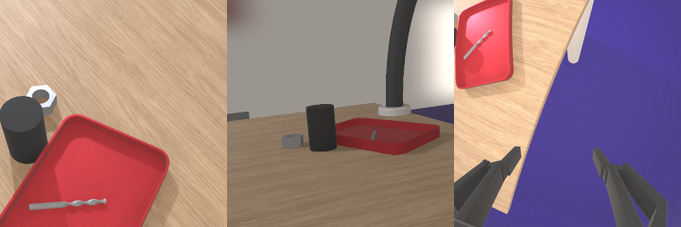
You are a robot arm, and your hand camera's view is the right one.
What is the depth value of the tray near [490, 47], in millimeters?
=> 270 millimeters
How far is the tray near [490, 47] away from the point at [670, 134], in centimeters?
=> 160.1 centimeters
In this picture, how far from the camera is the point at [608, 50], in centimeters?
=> 109.8 centimeters
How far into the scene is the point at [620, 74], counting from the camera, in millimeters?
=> 1129 millimeters
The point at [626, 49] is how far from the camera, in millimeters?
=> 1089 millimeters
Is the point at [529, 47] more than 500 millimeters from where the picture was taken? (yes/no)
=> no
